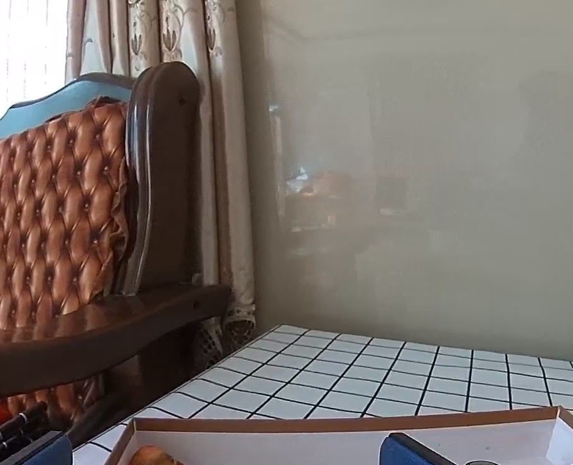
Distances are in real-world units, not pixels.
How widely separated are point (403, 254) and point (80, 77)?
0.601 metres

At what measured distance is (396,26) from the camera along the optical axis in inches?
24.56

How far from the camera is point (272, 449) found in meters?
0.293

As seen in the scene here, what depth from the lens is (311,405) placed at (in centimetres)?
42.0

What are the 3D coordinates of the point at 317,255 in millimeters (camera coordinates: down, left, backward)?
(33, -46, -697)

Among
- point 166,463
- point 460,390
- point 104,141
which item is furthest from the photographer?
point 104,141

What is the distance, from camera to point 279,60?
69.7cm

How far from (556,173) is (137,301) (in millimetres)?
566

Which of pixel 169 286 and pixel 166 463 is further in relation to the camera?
pixel 169 286

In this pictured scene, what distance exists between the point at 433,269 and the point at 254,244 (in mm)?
277

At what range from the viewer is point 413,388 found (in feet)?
1.498

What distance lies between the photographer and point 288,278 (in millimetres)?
717

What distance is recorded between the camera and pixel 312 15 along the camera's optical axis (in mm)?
671

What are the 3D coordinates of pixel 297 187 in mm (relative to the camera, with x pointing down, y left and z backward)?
(-67, -17, -702)

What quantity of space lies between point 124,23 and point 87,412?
620mm

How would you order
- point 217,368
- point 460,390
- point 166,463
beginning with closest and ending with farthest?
point 166,463
point 460,390
point 217,368

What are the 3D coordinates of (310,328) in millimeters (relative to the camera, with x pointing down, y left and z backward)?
(145, -38, -705)

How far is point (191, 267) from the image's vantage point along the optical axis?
704 millimetres

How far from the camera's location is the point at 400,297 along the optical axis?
64.8cm

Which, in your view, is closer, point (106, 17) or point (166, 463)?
point (166, 463)

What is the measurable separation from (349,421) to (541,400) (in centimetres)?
25.5

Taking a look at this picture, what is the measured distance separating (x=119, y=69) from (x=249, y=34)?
21.9cm

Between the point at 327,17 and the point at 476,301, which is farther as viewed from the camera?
the point at 327,17
